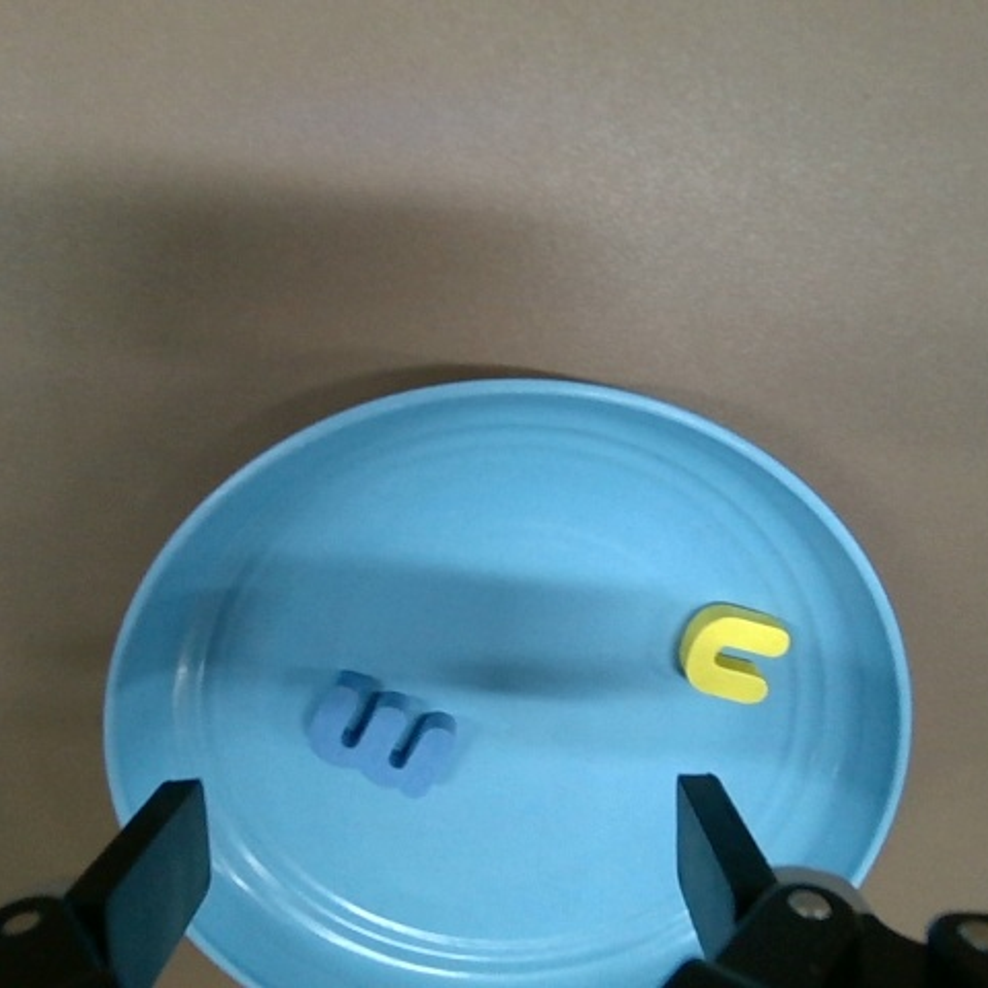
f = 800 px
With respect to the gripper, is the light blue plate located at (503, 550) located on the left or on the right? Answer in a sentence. To center on the light blue plate located at (503, 550), the arm must translate right.
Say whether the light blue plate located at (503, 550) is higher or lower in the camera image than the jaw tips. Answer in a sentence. In the camera image, the light blue plate located at (503, 550) appears higher than the jaw tips.
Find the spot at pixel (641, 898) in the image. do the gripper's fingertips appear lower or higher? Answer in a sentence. The gripper's fingertips are higher in the image.
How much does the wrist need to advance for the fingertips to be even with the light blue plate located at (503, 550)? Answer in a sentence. Depth-wise, along the approach, the light blue plate located at (503, 550) lies in front of the fingers by 4.0 cm.
